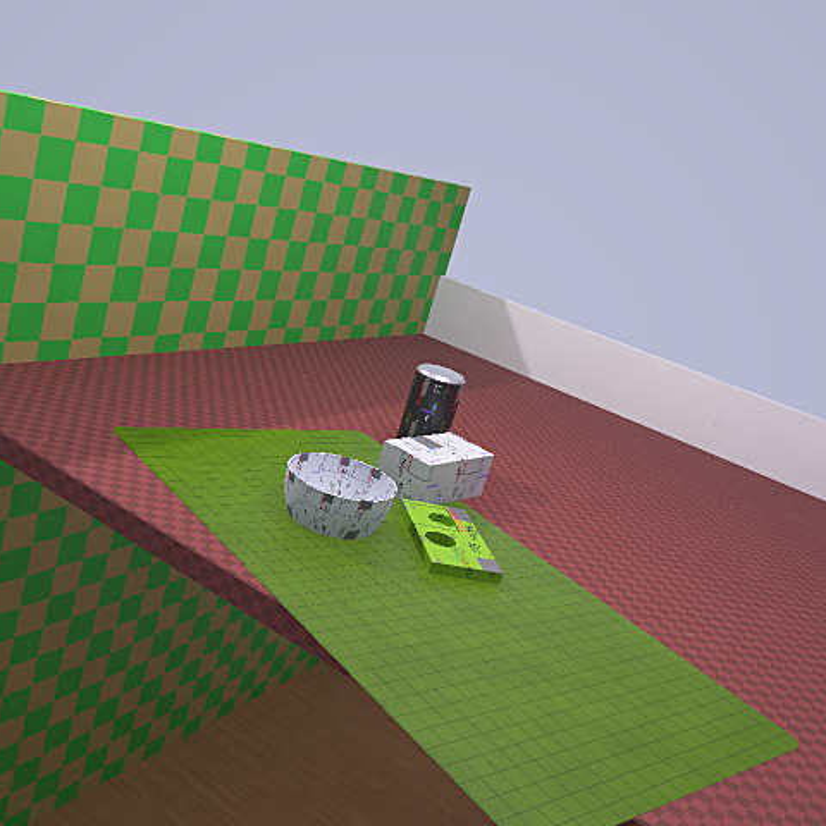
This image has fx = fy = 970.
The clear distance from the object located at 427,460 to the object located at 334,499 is 6.7 centimetres.
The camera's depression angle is 16 deg.
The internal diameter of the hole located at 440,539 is 3.5 centimetres.
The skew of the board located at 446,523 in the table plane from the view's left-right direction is 77 deg.
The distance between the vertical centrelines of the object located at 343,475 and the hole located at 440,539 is 11.8 centimetres.
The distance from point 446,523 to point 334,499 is 18.0 centimetres.
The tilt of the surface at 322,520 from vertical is 17 deg.
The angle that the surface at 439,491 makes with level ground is 90 deg.
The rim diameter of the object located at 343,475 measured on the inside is 11.6 centimetres.
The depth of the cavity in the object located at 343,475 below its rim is 4.2 centimetres.
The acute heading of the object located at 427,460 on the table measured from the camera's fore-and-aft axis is 35 deg.
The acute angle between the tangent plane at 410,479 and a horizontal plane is 90 deg.
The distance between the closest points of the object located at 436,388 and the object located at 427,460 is 1.5 centimetres.
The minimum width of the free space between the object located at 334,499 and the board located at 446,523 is 3.3 centimetres.
